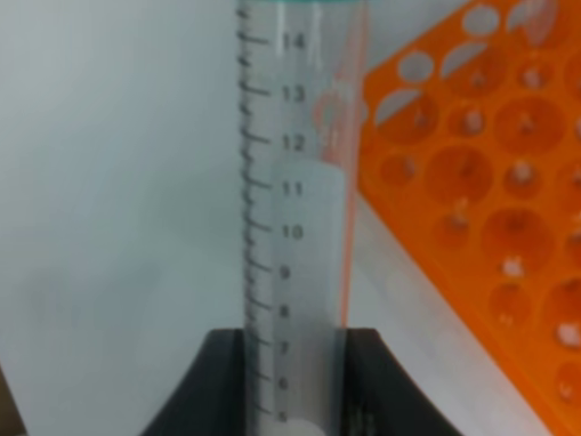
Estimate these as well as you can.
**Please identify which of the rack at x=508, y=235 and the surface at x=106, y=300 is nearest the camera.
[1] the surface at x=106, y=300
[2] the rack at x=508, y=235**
2

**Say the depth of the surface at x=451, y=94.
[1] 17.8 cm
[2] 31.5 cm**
2

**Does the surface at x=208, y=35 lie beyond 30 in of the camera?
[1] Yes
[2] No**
2

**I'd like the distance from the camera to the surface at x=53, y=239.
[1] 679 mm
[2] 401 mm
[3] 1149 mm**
2

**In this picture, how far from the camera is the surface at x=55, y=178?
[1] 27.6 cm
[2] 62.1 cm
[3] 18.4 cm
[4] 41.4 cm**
4

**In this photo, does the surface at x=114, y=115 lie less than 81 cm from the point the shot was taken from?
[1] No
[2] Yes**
2

